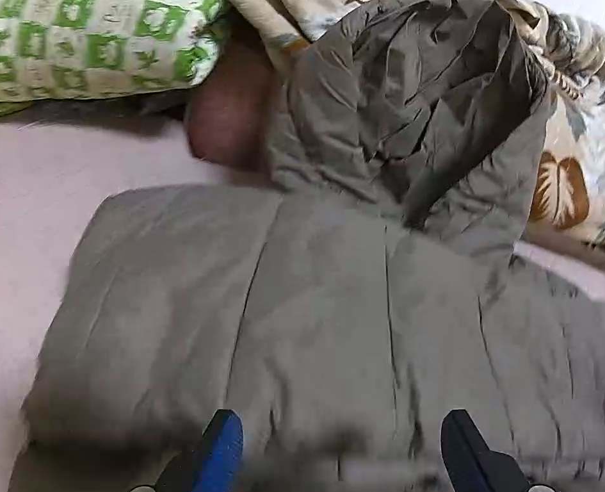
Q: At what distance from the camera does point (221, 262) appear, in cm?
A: 20.0cm
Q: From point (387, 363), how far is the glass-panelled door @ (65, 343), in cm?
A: I'd need a view that shows the glass-panelled door, and this one doesn't.
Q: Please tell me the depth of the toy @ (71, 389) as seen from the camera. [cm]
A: I can't tell, because I don't see any toy.
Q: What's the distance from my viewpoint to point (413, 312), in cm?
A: 20.3cm
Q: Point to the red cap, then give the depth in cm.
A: This image doesn't seem to have a red cap in it.
